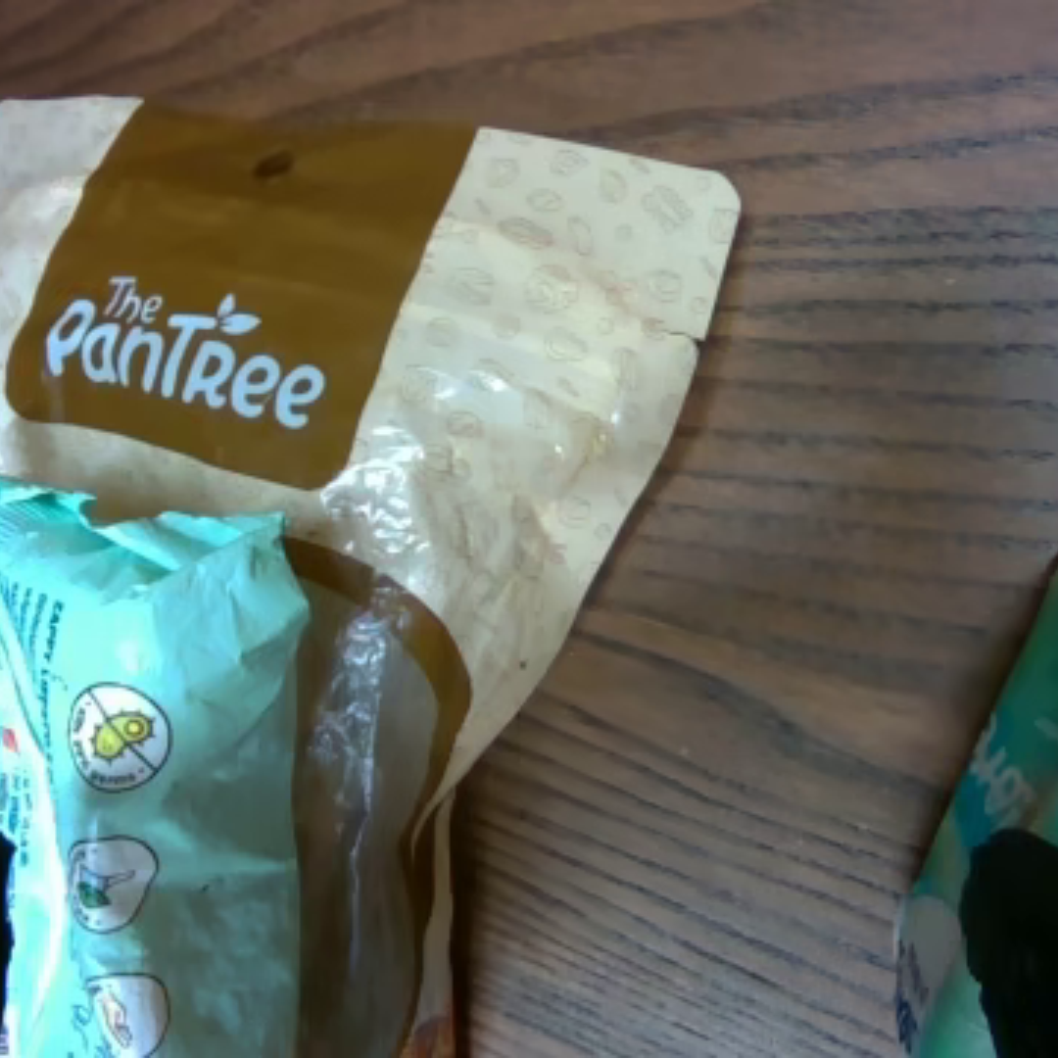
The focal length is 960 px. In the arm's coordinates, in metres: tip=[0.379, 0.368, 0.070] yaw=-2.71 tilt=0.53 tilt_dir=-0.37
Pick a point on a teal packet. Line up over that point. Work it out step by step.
Teal packet: at (139, 768)
Where the gripper would land: (678, 707)
Gap right in the picture ~ -0.044 m
Gap up in the picture ~ 0.006 m (as if seen from straight overhead; perspective puts the point's pixel below the landing spot)
Picture right, in the arm's axes = (cos(yaw), sin(yaw)) = (cos(-2.71), sin(-2.71)) = (-0.908, -0.418)
Picture up, in the arm's axes = (-sin(yaw), cos(yaw)) = (0.418, -0.908)
Move = gap right * picture right + gap up * picture up = -0.044 * (-0.908, -0.418) + 0.006 * (0.418, -0.908) = (0.042, 0.013) m
Target = tip + move = (0.379, 0.368) + (0.042, 0.013) = (0.421, 0.381) m
Distance to move = sqrt(0.042**2 + 0.013**2) = 0.044 m
Lined up to begin with (within 0.02 m)? 0.044 >= 0.02, so no
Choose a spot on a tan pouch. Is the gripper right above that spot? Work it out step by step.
Tan pouch: at (374, 351)
Where the gripper would land: (678, 707)
Gap right in the picture ~ -0.037 m
Gap up in the picture ~ 0.058 m
Picture right, in the arm's axes = (cos(yaw), sin(yaw)) = (cos(-2.71), sin(-2.71)) = (-0.908, -0.418)
Picture up, in the arm's axes = (-sin(yaw), cos(yaw)) = (0.418, -0.908)
Move = gap right * picture right + gap up * picture up = -0.037 * (-0.908, -0.418) + 0.058 * (0.418, -0.908) = (0.058, -0.037) m
Target = tip + move = (0.379, 0.368) + (0.058, -0.037) = (0.437, 0.331) m
Distance to move = sqrt(0.058**2 + (-0.037)**2) = 0.069 m
Lined up (within 0.02 m)? 0.069 >= 0.02, so no
